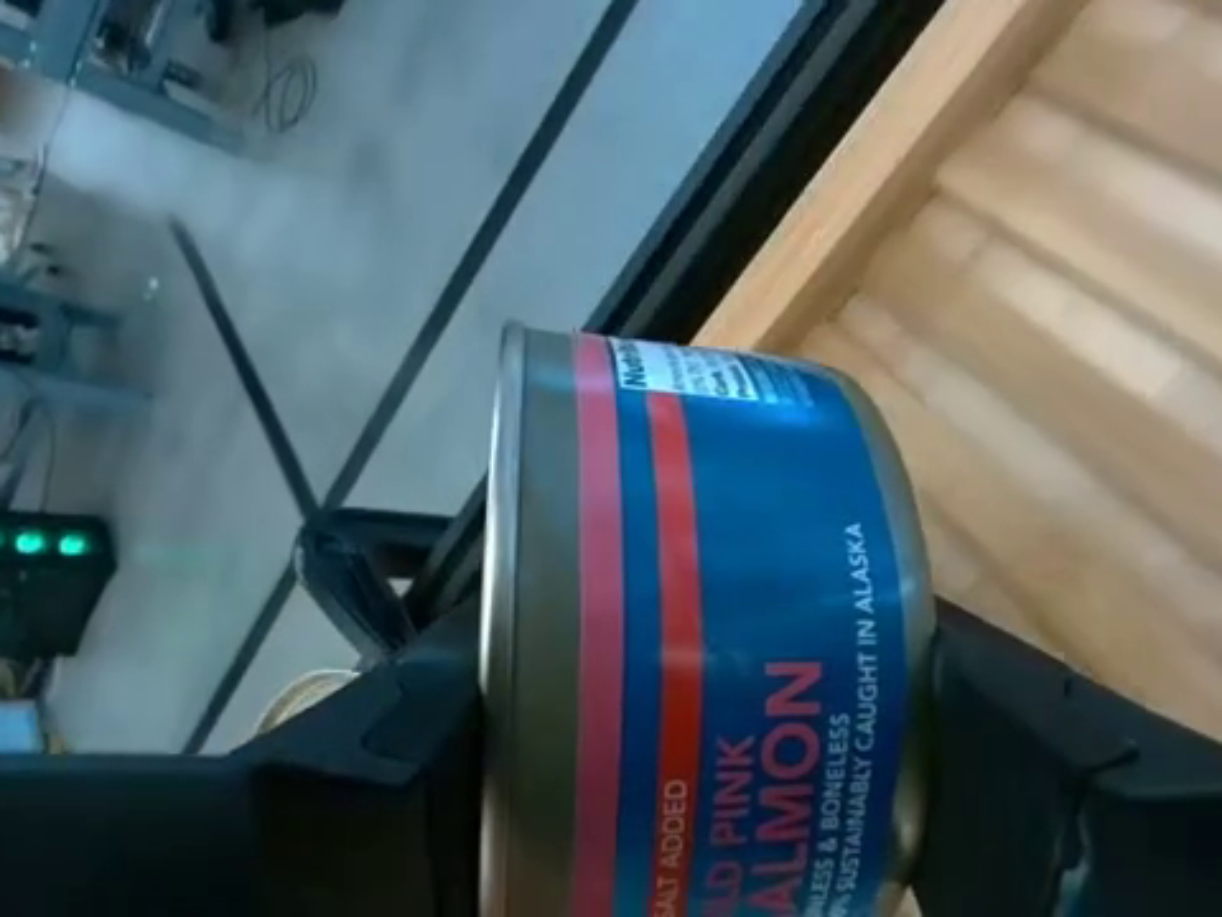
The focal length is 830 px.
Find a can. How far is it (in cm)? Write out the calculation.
Pixel: (709, 612)
Opposite edges: (485, 620), (930, 637)
Size in the image = sqrt((930 - 485)**2 + (637 - 620)**2) = 445 px
Real size ~ 4.4 cm
Distance = focal length * real size / size in the image = 830 * 4.4 / 445 = 8.2 cm
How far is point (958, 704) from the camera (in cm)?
7.5
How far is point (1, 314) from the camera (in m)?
2.815
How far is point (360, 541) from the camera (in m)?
0.274
